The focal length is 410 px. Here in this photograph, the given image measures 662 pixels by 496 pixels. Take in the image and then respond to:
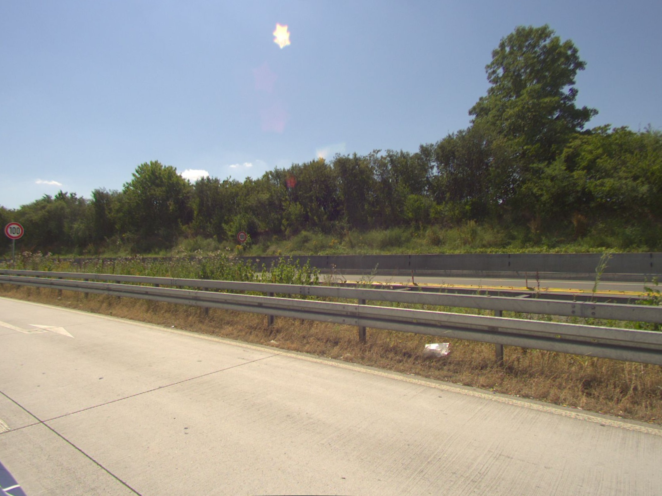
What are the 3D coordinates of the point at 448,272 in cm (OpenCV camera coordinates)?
(574, 116, 2062)

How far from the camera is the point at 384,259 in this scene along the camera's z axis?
22702mm

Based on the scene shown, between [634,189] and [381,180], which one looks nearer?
[634,189]

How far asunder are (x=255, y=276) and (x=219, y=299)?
118cm

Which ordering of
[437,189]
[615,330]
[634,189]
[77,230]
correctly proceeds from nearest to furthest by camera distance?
[615,330] < [634,189] < [437,189] < [77,230]

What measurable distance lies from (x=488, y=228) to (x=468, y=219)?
1.69 m

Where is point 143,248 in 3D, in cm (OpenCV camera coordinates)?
(-1749, 7, 3750)

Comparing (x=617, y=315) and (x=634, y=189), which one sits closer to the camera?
(x=617, y=315)

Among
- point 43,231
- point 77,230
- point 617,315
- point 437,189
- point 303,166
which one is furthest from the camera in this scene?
point 43,231

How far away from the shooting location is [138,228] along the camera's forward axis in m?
44.1

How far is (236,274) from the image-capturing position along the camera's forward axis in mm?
10058

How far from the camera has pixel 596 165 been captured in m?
20.8

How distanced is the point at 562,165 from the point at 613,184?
288 cm

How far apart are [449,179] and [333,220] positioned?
8069mm

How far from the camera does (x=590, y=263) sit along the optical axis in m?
17.6

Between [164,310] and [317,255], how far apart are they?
1678cm

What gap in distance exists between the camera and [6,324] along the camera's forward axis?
849 centimetres

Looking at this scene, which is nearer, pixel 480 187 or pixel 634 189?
pixel 634 189

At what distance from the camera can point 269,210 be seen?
31341mm

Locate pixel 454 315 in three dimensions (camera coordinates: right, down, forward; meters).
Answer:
(1.89, 1.01, 6.50)

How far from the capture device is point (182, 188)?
40239 mm

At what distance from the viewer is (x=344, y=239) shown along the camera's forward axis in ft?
84.2

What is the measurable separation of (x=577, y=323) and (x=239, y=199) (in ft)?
99.4
